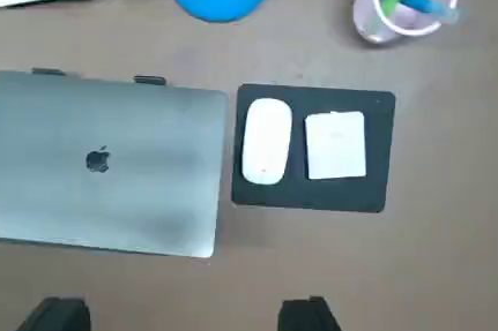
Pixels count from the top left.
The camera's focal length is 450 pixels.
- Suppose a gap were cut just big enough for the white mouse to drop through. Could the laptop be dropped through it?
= no
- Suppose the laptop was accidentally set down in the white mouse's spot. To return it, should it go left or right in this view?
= left
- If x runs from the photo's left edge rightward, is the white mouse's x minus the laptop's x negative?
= no
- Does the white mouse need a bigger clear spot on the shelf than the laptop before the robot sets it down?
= no
